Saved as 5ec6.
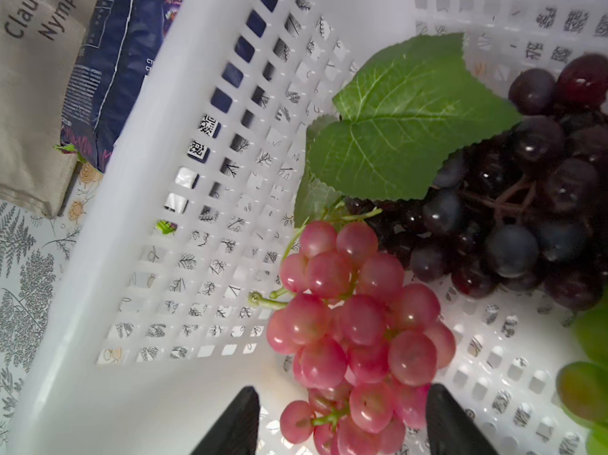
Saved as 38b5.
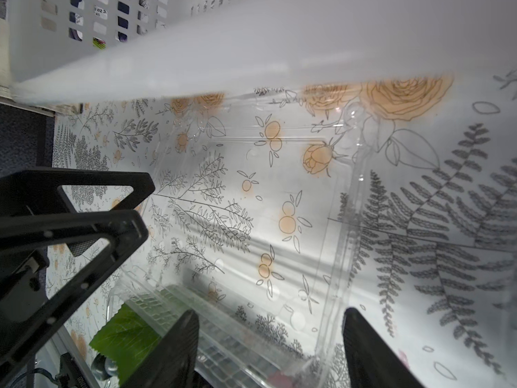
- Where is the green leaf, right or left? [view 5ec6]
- right
